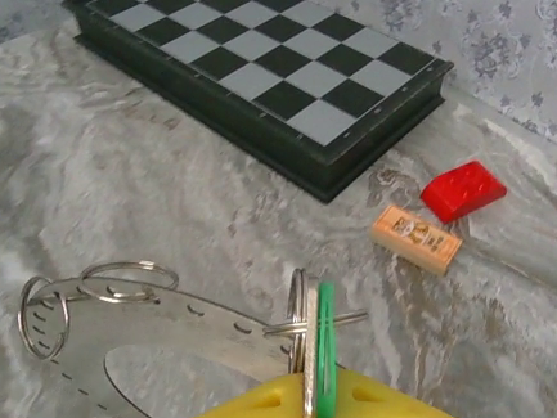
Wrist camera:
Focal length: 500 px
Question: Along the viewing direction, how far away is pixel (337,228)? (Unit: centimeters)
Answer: 37.9 centimetres.

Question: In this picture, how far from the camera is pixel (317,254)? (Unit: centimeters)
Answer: 36.4 centimetres.

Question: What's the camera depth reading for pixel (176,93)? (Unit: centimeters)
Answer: 46.8 centimetres.

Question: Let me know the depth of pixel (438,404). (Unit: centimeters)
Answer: 29.0 centimetres.

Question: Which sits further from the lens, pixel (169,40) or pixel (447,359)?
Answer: Pixel (169,40).

